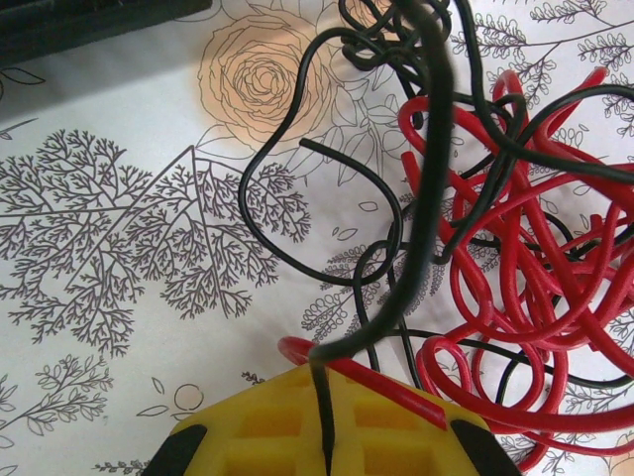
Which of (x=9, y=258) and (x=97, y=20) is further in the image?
(x=9, y=258)

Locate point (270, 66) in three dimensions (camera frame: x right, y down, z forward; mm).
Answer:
(-14, -49, 110)

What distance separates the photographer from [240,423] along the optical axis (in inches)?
2.62

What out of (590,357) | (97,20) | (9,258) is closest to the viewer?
(97,20)

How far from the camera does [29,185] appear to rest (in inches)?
3.93

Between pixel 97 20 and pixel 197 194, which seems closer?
pixel 97 20

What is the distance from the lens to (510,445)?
114 millimetres

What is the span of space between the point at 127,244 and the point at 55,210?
0.020m

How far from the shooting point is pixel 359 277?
10.9 centimetres

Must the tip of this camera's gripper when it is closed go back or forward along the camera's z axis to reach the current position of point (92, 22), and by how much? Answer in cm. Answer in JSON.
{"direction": "back", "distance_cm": 1.7}

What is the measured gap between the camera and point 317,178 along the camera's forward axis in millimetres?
110

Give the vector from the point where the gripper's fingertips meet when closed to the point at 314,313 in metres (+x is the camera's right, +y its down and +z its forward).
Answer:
(-0.003, -0.013, 0.014)

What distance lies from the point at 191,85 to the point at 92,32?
31mm

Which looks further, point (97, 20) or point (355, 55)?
point (355, 55)

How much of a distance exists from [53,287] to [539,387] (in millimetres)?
136

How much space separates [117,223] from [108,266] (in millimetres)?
12

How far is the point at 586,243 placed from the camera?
11.8 centimetres

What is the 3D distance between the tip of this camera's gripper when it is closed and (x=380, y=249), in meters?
0.039

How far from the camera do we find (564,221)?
0.120m

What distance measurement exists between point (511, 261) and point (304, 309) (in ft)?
0.178

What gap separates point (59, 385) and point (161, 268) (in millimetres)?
39

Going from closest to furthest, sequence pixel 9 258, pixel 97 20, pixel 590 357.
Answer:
pixel 97 20 → pixel 9 258 → pixel 590 357

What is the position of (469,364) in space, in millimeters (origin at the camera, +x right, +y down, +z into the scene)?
(44, 37, 114)

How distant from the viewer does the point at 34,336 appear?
9.8 centimetres

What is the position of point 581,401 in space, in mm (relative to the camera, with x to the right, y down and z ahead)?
(80, 50, 117)

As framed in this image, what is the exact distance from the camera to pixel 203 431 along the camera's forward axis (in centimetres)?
6.3

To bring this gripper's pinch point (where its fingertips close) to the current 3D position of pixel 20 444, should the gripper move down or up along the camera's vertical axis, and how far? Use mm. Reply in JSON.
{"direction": "down", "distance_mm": 17}
